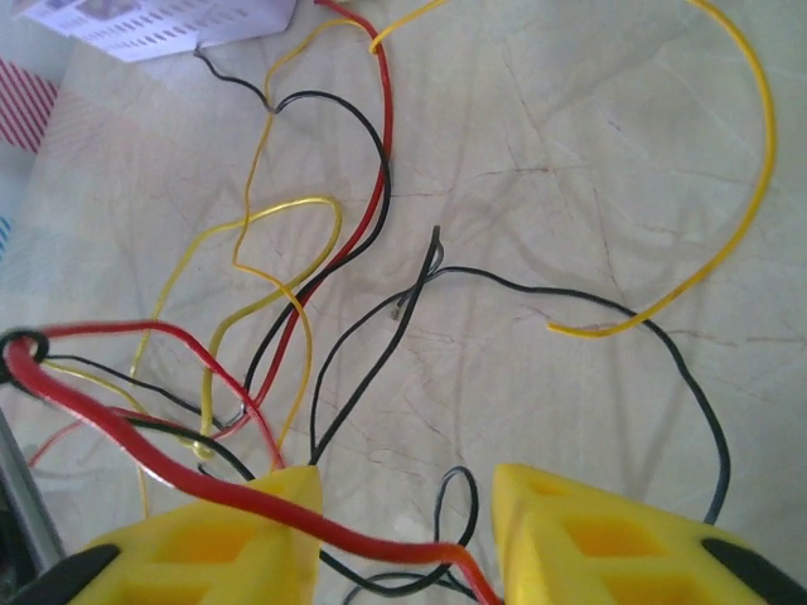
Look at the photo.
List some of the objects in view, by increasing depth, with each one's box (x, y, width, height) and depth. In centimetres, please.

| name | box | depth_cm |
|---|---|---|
| black wire | [309, 227, 131, 238] | 18.9 |
| black wire | [125, 417, 130, 63] | 22.0 |

